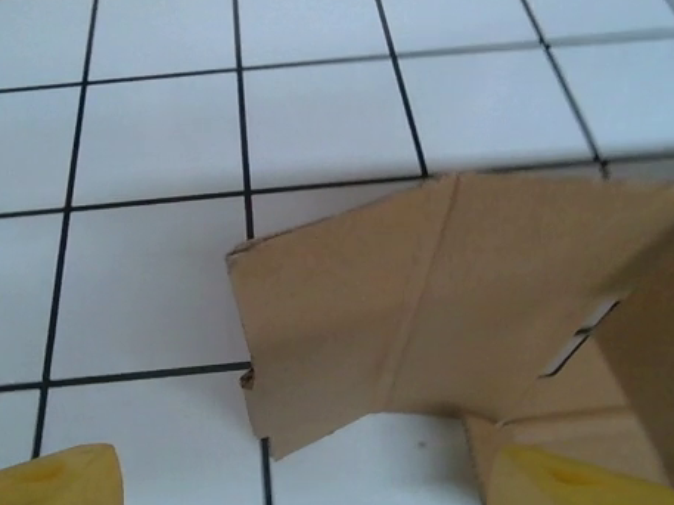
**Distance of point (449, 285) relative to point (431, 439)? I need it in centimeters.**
The distance is about 11.5 centimeters.

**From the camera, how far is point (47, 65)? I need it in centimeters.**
About 37.1 centimeters from the camera.

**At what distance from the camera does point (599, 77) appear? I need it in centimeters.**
37.6 centimeters or so.

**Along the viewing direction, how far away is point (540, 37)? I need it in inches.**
Around 15.6 inches.

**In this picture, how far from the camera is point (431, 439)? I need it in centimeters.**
The depth is 25.4 centimeters.

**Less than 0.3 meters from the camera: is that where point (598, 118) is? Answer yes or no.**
no

